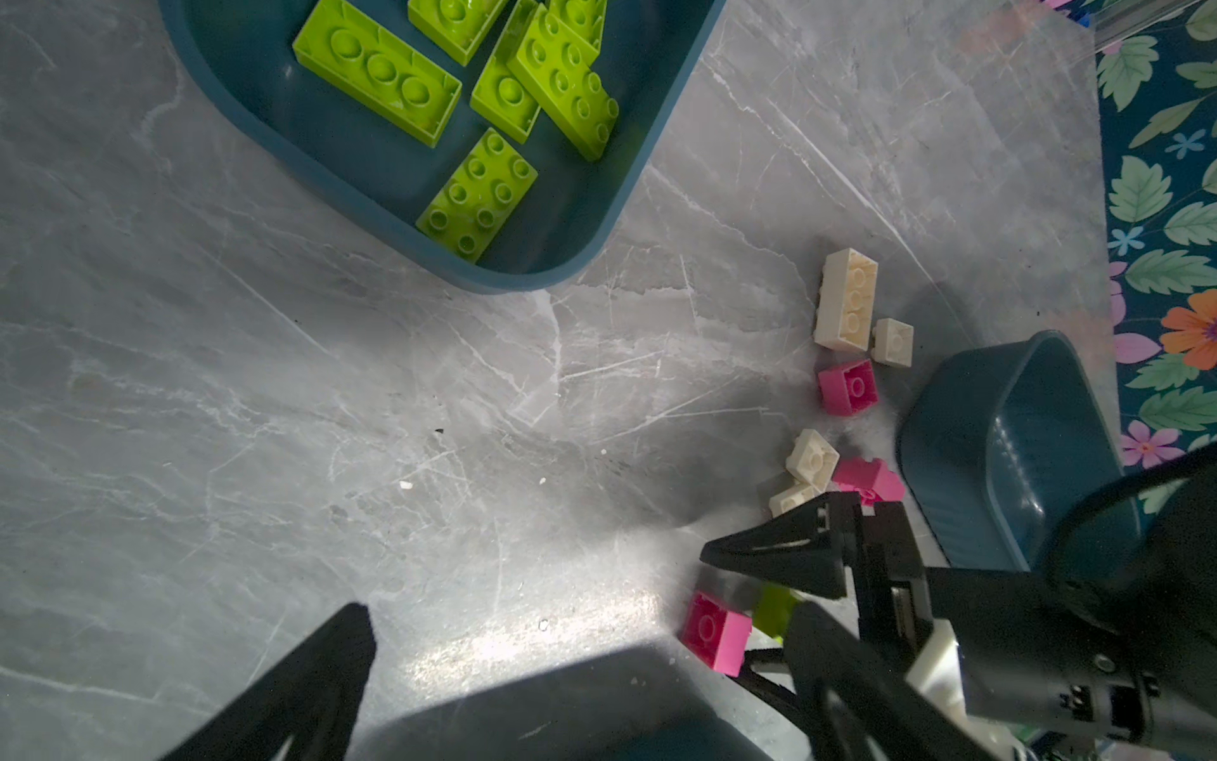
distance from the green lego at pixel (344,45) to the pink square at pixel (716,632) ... 13.3 inches
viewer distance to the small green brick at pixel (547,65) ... 8.3 inches
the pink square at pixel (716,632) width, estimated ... 1.4 inches
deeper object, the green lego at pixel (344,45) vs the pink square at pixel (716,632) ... The pink square
